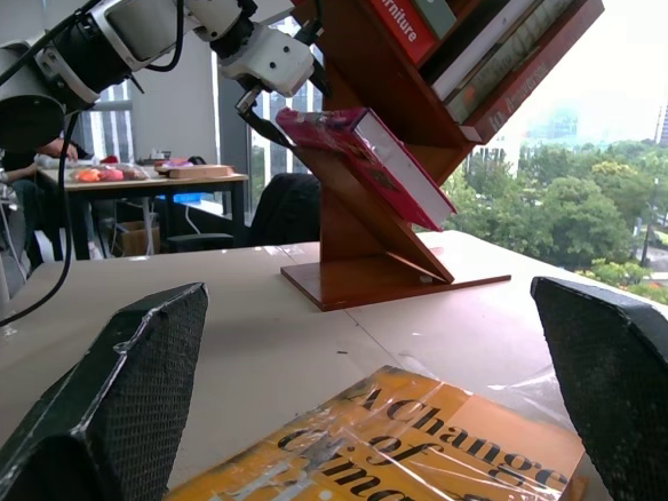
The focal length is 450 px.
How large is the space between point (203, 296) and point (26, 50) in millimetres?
373

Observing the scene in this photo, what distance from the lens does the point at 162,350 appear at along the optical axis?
0.077 meters

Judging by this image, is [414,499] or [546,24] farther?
[546,24]

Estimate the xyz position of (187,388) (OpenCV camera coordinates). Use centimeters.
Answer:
(-2.8, 2.7, 8.6)

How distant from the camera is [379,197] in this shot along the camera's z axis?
491 mm

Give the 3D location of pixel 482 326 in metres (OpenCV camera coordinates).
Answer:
(0.148, 0.076, 0.453)

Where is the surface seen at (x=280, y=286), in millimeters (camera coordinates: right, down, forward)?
(-67, 46, 573)

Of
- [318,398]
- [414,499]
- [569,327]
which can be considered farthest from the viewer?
[318,398]

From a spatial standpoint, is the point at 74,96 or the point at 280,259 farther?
the point at 280,259

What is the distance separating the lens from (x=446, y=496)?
0.726 feet

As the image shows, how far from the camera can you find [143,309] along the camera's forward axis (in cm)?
7.6

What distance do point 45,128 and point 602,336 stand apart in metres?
0.438

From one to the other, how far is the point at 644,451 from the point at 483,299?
18.96 inches

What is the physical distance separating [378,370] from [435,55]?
0.312m

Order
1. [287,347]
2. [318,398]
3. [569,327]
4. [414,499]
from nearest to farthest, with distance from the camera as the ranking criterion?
[569,327] → [414,499] → [318,398] → [287,347]

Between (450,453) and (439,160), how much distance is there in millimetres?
316

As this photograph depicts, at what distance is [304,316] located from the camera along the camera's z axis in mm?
482

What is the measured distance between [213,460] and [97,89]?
0.326 metres

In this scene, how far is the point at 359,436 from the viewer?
0.876 feet

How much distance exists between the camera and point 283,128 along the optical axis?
0.536 m

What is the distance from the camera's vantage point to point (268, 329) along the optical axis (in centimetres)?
44.9

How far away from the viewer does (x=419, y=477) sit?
234 millimetres

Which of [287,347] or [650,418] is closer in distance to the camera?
[650,418]
